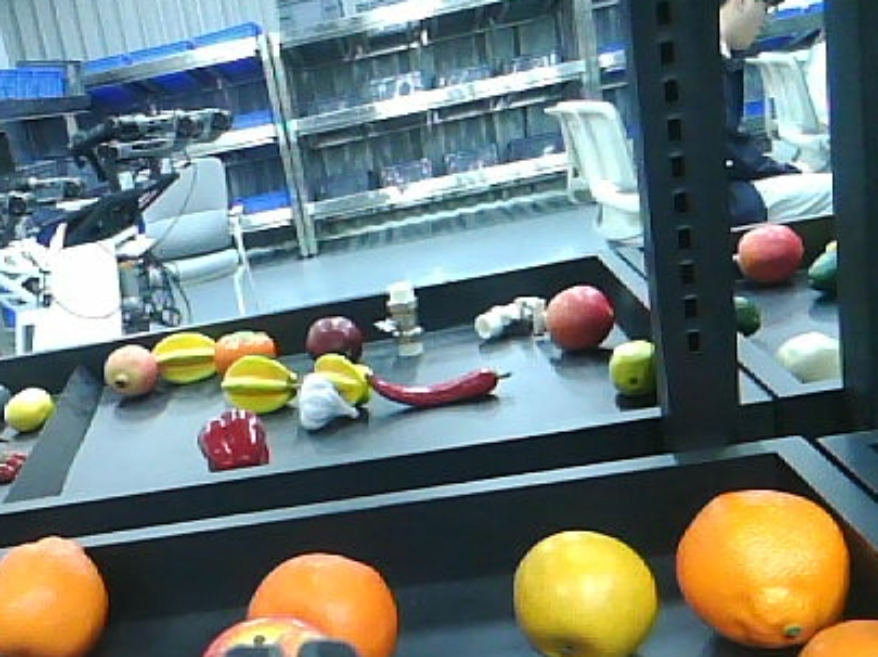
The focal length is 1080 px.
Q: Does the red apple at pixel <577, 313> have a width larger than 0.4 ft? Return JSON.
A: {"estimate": false}
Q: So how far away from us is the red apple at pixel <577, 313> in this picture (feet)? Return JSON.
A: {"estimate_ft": 4.3}
